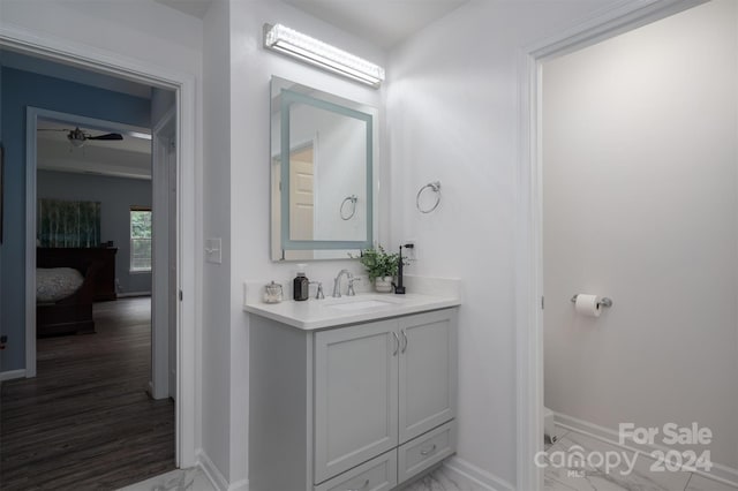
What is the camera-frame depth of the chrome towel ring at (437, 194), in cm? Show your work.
Edges: (428, 182), (428, 213)
Actual size across the line of sight ≈ 18.2 cm
Size in pixels = 213 − 182 = 31 px
Focal length ≈ 380 px
Distance from the camera = focal length × actual size ÷ size in pixels = 380 × 18.2 ÷ 31 = 223.1 cm
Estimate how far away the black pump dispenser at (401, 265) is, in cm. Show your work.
Edges: (407, 243), (399, 294)
Actual size across the line of sight ≈ 32.2 cm
Size in pixels = √((407 − 399)² + (294 − 243)²) = 52 px
Distance from the camera = focal length × actual size ÷ size in pixels = 380 × 32.2 ÷ 52 = 235.3 cm
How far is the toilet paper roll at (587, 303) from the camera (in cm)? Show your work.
Edges: (574, 305), (601, 305)
Actual size across the line of sight ≈ 16.9 cm
Size in pixels = 601 − 574 = 27 px
Distance from the camera = focal length × actual size ÷ size in pixels = 380 × 16.9 ÷ 27 = 237.9 cm
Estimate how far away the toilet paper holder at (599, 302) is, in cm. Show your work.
Edges: (571, 298), (612, 302)
Actual size across the line of sight ≈ 26.0 cm
Size in pixels = √((612 − 571)² + (302 − 298)²) = 41 px
Distance from the camera = focal length × actual size ÷ size in pixels = 380 × 26.0 ÷ 41 = 241.0 cm
